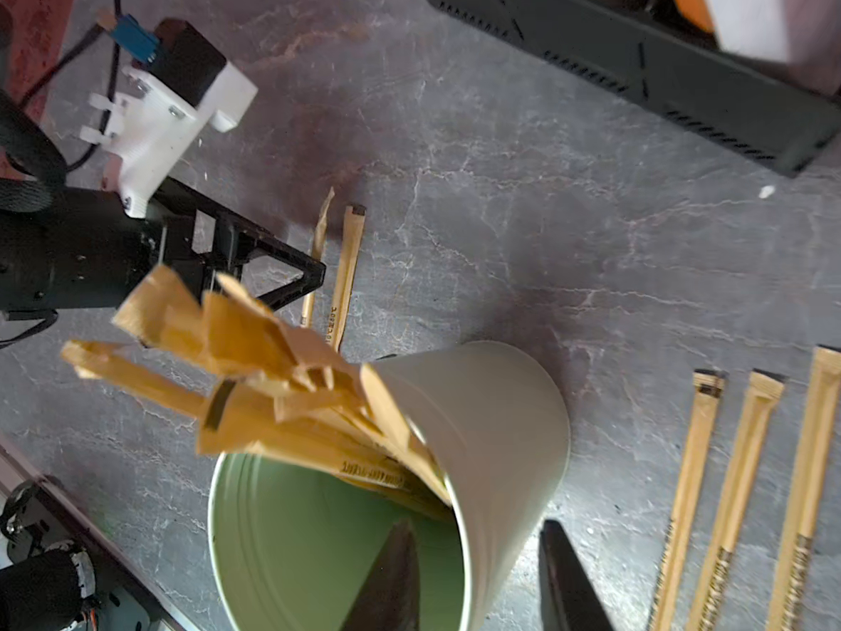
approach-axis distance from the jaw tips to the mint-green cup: 79 mm
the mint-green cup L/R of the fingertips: left
